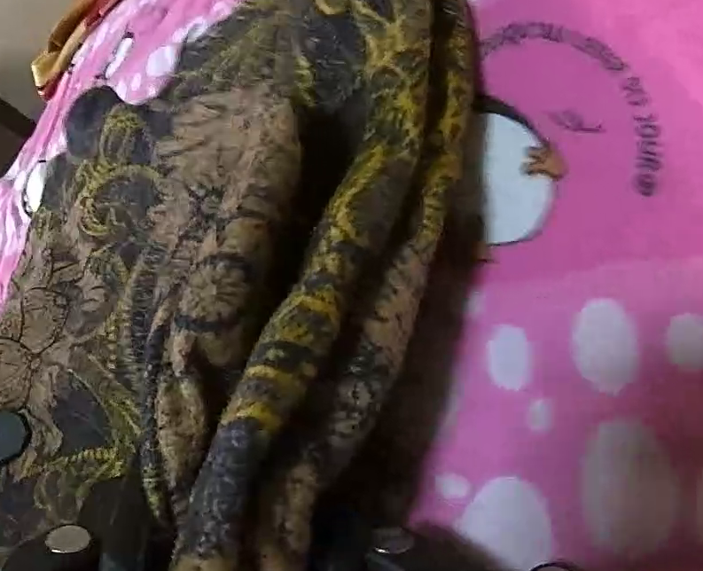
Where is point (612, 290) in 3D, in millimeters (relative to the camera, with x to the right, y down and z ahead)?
(45, 1, 86)

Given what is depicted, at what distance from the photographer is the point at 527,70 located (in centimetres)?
10.7

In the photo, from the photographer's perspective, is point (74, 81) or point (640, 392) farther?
point (74, 81)

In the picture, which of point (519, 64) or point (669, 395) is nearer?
point (669, 395)

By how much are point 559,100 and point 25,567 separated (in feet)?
0.41

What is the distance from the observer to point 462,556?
8.4 centimetres

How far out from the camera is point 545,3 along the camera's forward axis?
107 millimetres

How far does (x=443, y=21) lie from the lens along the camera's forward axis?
0.12 meters

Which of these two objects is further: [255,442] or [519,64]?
[519,64]

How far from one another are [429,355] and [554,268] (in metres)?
0.03

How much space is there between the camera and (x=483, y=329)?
3.90 inches

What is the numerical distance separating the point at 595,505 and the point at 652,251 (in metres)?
0.04

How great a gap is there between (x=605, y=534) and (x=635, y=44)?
0.09 m

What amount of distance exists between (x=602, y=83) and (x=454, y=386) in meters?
0.07

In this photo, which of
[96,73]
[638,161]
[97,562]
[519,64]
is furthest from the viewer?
[96,73]

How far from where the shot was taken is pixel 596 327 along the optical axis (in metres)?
0.09

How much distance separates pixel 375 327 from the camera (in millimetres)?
95

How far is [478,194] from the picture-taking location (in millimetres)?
109

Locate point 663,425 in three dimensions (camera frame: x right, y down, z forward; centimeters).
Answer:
(5.0, 2.1, 7.3)

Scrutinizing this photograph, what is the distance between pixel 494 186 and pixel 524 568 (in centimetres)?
7.1

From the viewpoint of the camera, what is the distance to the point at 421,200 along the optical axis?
10.3 centimetres

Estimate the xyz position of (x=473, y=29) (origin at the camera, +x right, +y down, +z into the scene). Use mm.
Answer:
(32, -60, 118)

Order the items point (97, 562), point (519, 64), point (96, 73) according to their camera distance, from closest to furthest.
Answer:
point (97, 562)
point (519, 64)
point (96, 73)
